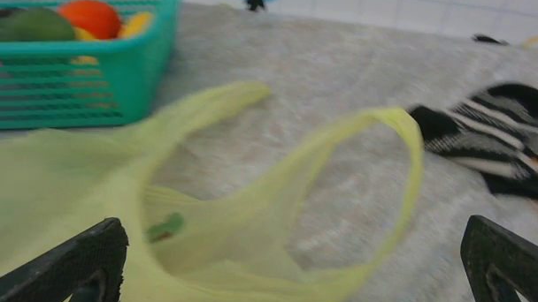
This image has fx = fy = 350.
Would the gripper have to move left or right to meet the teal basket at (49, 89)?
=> left
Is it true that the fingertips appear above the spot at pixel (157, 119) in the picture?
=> no
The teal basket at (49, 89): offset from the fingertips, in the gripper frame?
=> left 20.9 cm, down 4.1 cm, forward 20.1 cm
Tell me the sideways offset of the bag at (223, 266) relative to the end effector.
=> left 4.5 cm
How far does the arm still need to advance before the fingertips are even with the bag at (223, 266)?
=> approx. 8.9 cm
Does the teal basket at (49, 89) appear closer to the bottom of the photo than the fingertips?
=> no
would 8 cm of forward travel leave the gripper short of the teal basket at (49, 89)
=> yes
